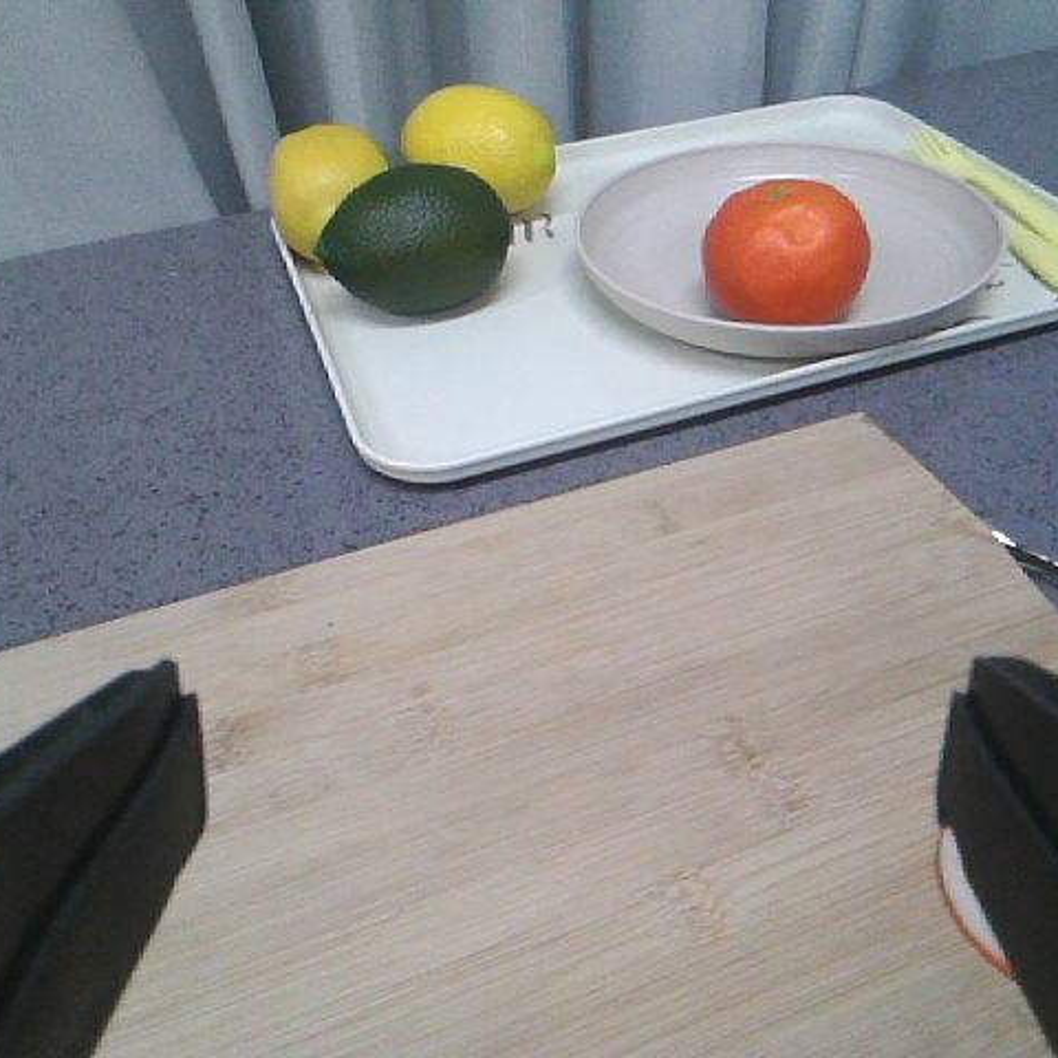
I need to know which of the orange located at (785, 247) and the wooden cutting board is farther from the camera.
The orange

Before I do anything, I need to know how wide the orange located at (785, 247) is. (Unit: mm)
69 millimetres

